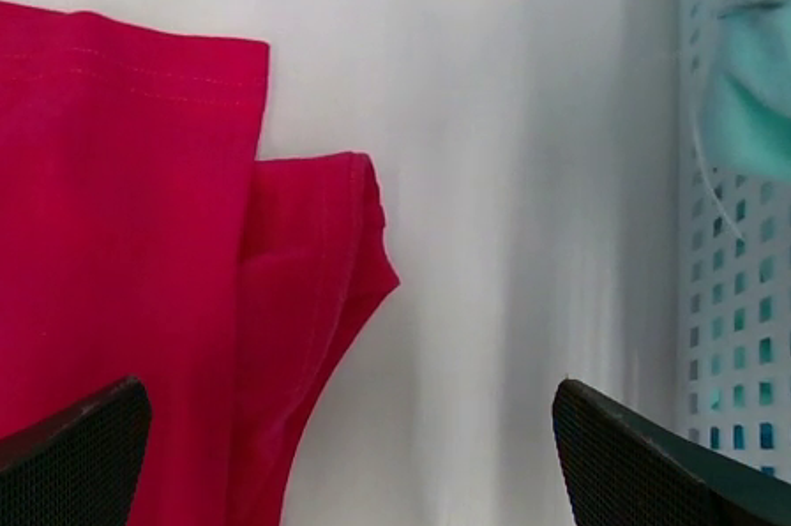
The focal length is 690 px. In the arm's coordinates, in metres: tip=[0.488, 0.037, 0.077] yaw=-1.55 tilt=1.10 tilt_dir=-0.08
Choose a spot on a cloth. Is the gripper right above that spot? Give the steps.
Cloth: at (41, 217)
Where the gripper would land: (311, 417)
Offset right in the image ≈ -0.077 m
Offset up in the image ≈ 0.050 m
Image right, in the arm's axes = (cos(yaw), sin(yaw)) = (cos(-1.55), sin(-1.55)) = (0.021, -1.000)
Image up, in the arm's axes = (-sin(yaw), cos(yaw)) = (1.000, 0.021)
Move = offset right · image right + offset up · image up = -0.077 · (0.021, -1.000) + 0.050 · (1.000, 0.021) = (0.048, 0.078) m
Target = tip + move = (0.488, 0.037) + (0.048, 0.078) = (0.536, 0.115) m
Distance to move = √(0.048² + 0.078²) = 0.092 m
Lined up (within 0.02 m)? 0.092 ≥ 0.02, so no
